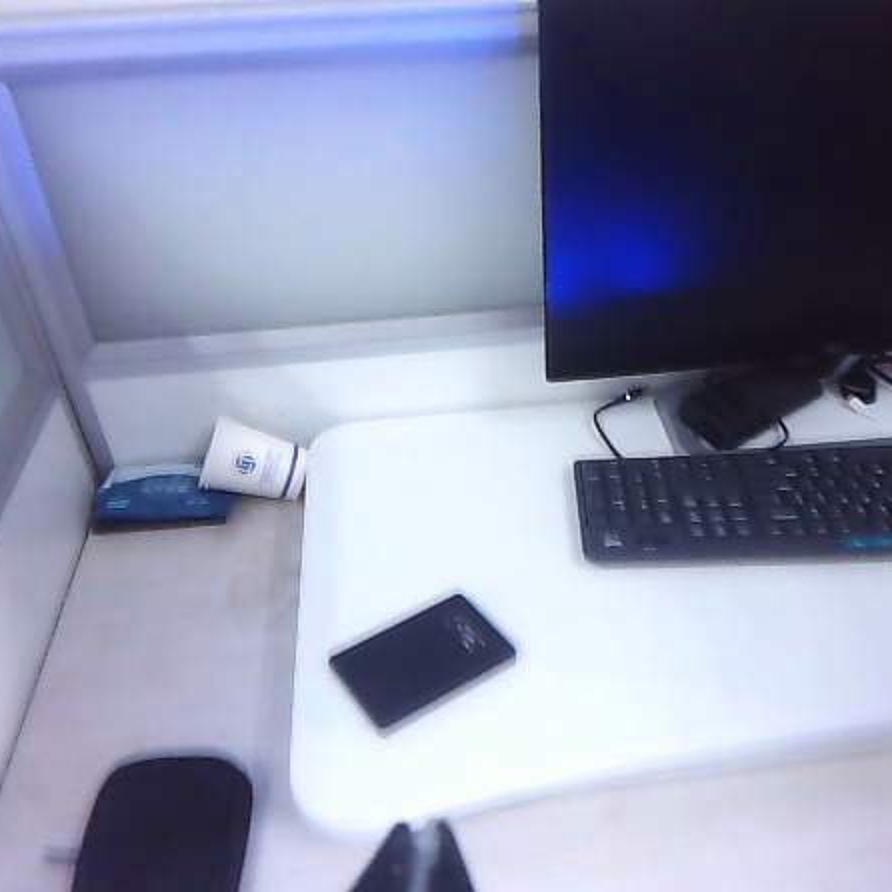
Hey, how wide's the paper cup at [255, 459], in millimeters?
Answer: 63 mm.
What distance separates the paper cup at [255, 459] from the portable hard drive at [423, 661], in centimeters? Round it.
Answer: 33 cm.
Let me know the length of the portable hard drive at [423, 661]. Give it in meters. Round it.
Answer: 0.12 m.
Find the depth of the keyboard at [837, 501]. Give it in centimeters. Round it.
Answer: 79 cm.
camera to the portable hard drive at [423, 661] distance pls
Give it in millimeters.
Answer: 675 mm.
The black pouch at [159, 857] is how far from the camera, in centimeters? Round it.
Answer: 60 cm.
